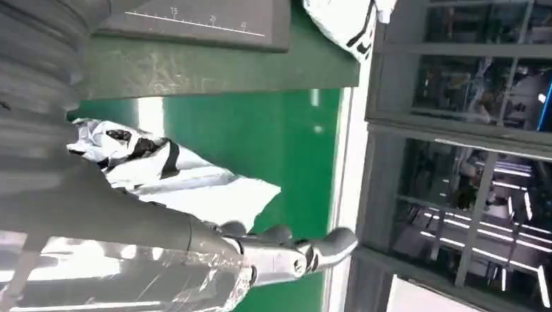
- Measure how far the surface at (201, 15) and the surface at (170, 66) are from each other. Measure in millimetres.
- 60 mm
- Is the camera more than 200 mm away from the surface at (146, 12)? Reply YES or NO.
- YES
- Is the surface at (106, 70) at less than 200 mm from the camera? Reply YES or NO.
- NO
- Quick check: how far is the surface at (149, 27) from the surface at (146, 12) (millimetres)?
- 12 mm
- does the surface at (149, 27) exceed 100 mm in distance from the camera
Reply YES or NO.
- YES
- depth from camera for the surface at (187, 78)
Measure in millimetres.
- 329 mm
- So how far is the surface at (131, 113) from the surface at (187, 78) (millimetres)?
- 68 mm
- What depth does the camera see the surface at (131, 113) at (millimetres)?
- 311 mm
